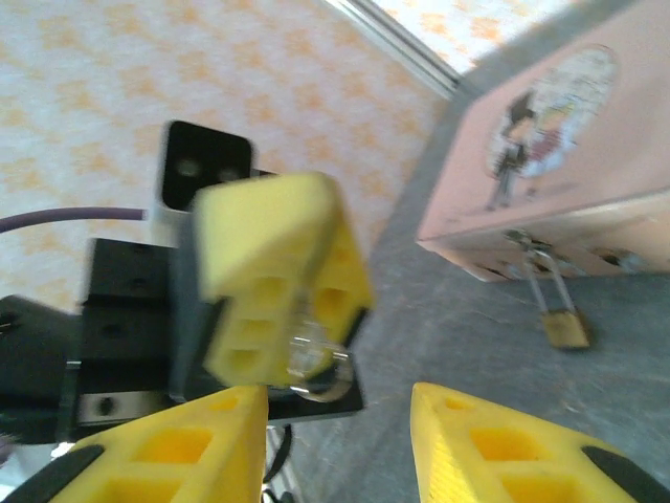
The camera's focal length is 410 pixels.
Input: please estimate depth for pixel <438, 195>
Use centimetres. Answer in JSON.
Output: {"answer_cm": 41}
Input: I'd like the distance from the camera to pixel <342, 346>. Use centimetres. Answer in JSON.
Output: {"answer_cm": 13}
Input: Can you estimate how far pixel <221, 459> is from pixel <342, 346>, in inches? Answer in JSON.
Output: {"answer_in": 3}
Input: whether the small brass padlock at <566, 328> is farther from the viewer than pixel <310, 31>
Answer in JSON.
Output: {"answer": false}
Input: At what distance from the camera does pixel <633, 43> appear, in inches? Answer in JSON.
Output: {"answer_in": 11}
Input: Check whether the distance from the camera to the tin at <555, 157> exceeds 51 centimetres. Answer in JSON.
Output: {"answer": false}
